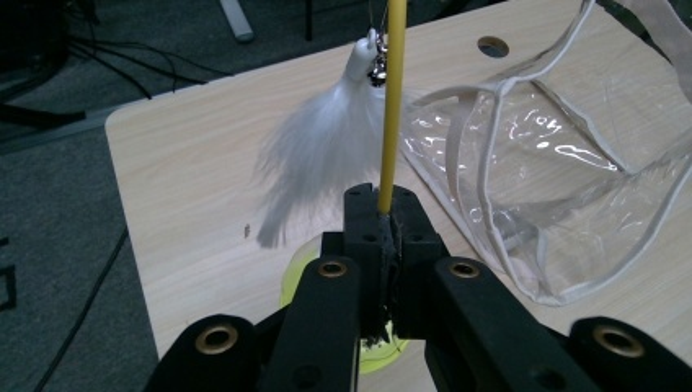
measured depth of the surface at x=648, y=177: 45.3 cm
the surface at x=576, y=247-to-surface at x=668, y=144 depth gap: 9.1 cm
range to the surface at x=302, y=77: 48.5 cm
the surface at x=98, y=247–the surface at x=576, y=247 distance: 112.6 cm
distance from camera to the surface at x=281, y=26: 145.5 cm
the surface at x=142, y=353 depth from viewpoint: 87.5 cm
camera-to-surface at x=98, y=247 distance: 98.7 cm
